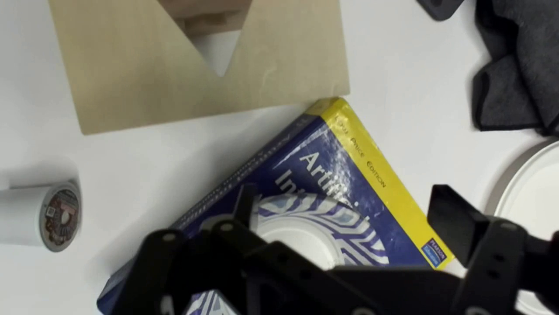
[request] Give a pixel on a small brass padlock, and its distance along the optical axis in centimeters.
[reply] There isn't a small brass padlock in this view.
[request] Find any lid and give the pixel.
[reply] column 131, row 83
